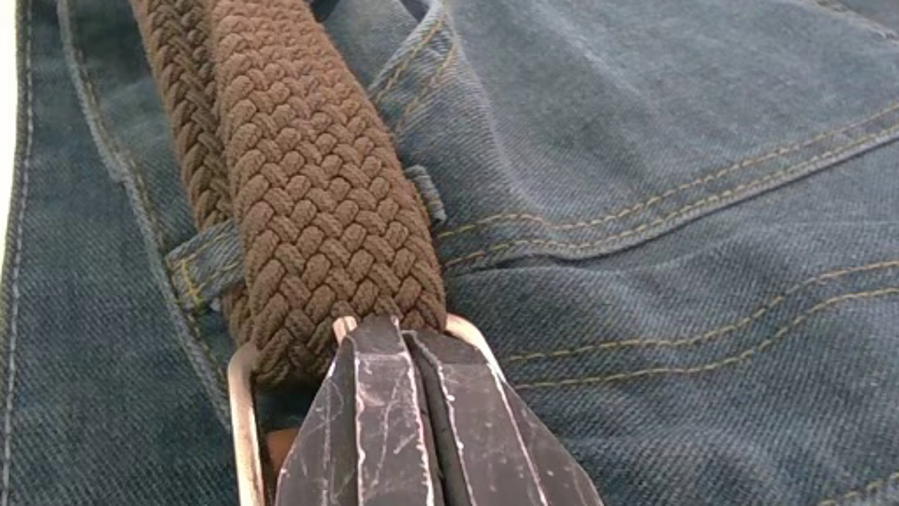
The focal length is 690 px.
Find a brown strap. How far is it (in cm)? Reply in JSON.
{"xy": [281, 139], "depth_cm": 11.2}
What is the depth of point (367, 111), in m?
0.122
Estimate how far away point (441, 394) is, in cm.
7.5
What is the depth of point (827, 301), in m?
0.123
